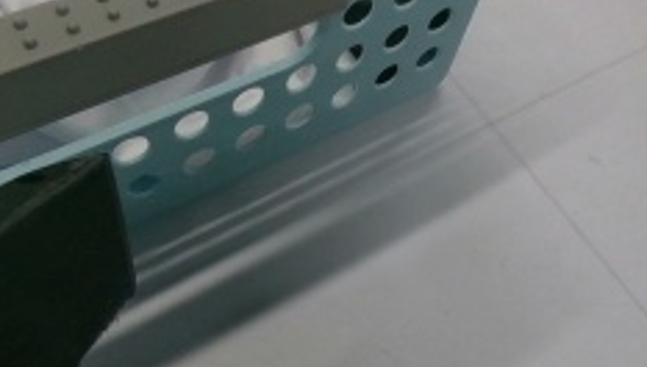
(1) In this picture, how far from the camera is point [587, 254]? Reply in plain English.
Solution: 17.4 centimetres from the camera.
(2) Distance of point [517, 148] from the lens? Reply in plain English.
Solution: Maybe 19.2 centimetres.
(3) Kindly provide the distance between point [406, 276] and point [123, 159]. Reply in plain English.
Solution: My estimate is 8.0 centimetres.
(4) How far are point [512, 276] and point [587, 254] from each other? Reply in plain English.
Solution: It comes to 2.6 centimetres.
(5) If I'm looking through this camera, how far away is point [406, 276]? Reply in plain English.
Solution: The depth is 16.8 centimetres.
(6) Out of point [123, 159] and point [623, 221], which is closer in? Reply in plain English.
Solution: Point [123, 159] sits closer.
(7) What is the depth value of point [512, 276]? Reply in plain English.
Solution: Around 16.9 centimetres.
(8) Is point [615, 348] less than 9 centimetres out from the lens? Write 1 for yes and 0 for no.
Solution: 0
